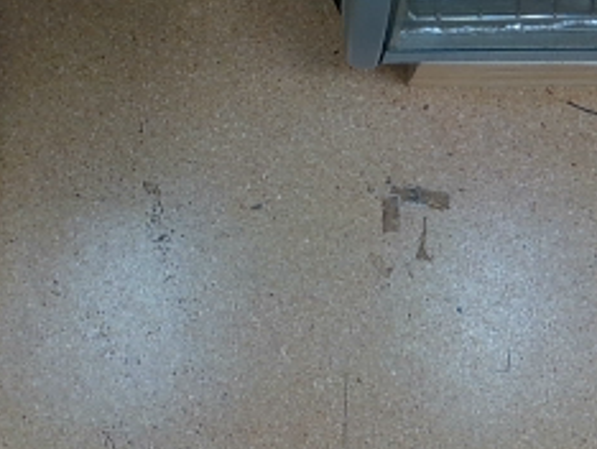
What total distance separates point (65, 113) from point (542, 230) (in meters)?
0.32

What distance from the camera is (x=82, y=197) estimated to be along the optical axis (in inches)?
20.42

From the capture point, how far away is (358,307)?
516 mm

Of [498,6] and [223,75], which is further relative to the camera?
[223,75]

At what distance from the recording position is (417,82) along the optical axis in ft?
1.67

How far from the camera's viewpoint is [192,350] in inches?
20.29

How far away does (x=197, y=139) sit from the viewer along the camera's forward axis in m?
0.52

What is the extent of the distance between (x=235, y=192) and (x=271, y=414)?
14.9 centimetres

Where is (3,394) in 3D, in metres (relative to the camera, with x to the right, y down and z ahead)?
(-0.194, 0.112, 0.517)

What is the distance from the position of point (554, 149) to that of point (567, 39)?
0.320ft

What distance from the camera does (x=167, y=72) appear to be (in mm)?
520

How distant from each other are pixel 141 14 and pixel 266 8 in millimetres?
83

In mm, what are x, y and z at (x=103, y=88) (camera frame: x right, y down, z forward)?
(-129, -90, 520)

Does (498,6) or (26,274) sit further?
(26,274)

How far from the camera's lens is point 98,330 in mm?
517

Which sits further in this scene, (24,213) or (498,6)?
(24,213)

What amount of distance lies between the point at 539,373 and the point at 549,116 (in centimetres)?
16.9

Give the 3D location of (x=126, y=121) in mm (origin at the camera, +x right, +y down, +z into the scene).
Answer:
(-114, -68, 519)

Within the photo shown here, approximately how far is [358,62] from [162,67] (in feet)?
0.48

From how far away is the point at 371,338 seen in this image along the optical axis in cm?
51.5

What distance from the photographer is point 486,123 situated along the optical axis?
517mm
